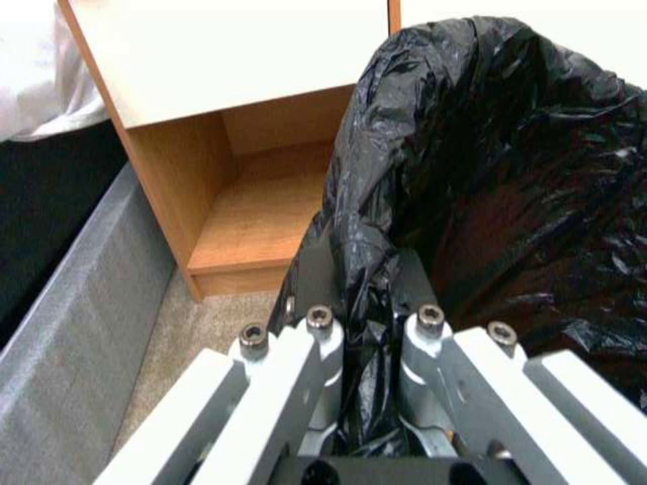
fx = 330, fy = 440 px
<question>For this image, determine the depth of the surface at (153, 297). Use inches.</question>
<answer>~23.3 inches</answer>
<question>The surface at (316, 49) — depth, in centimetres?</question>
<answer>~38.1 centimetres</answer>
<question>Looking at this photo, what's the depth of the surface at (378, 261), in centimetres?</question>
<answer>~10.7 centimetres</answer>
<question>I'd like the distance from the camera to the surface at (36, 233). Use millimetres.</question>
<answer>~421 millimetres</answer>
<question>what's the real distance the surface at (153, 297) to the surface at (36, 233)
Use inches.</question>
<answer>~7.9 inches</answer>
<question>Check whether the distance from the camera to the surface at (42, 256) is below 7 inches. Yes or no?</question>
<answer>No</answer>
